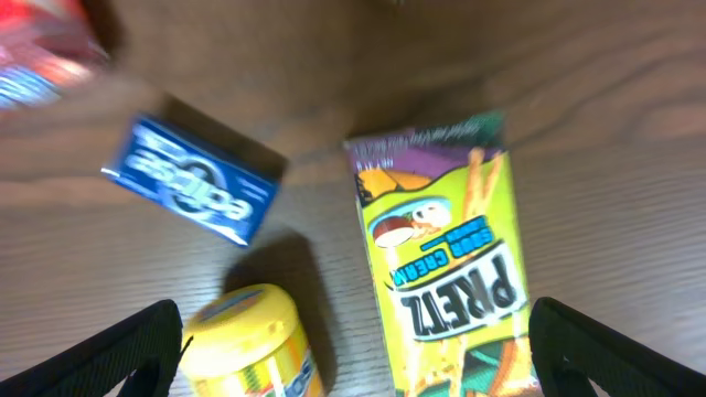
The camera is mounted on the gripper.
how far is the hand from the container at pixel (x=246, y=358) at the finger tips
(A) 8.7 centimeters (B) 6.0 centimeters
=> A
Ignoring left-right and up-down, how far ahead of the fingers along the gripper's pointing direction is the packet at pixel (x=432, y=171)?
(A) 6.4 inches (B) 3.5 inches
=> B
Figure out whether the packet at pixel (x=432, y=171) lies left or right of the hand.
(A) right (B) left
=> A
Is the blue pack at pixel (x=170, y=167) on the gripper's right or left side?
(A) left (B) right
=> A
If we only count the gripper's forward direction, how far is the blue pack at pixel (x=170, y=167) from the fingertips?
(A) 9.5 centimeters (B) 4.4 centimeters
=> A
